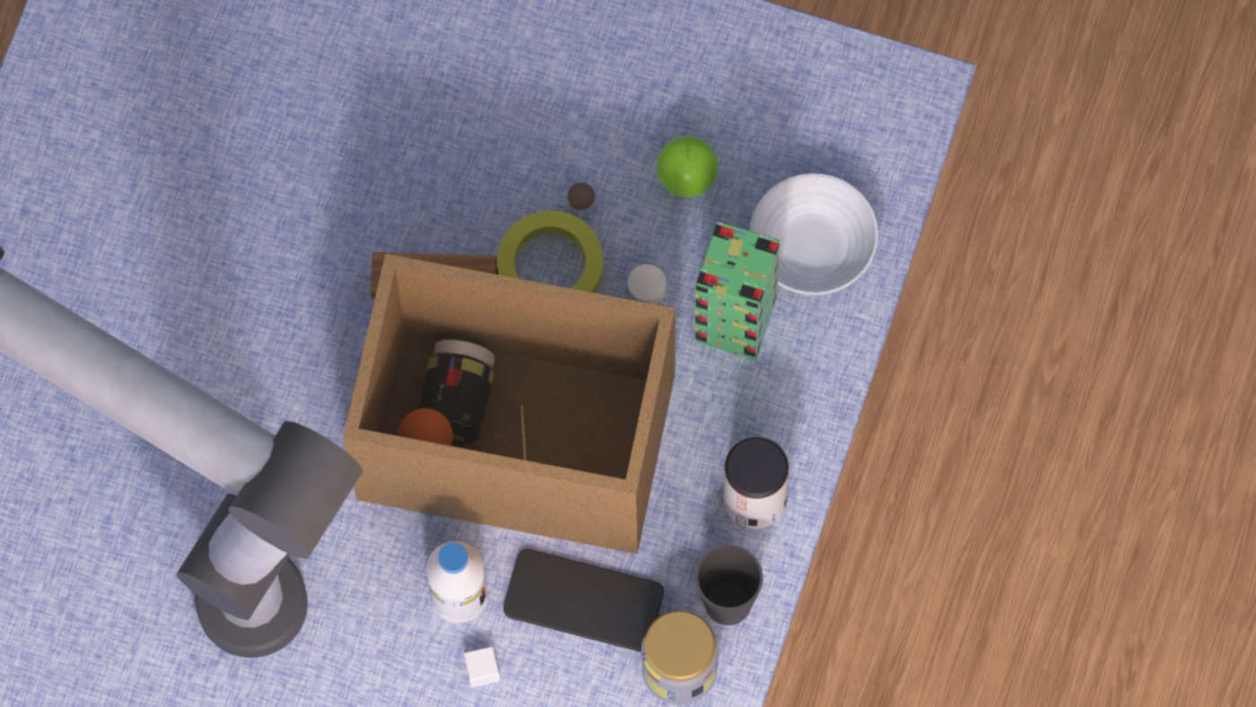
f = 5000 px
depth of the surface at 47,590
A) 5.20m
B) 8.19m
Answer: A
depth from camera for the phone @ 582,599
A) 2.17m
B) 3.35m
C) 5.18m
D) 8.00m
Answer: C
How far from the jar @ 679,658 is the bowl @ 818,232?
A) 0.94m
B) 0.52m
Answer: B
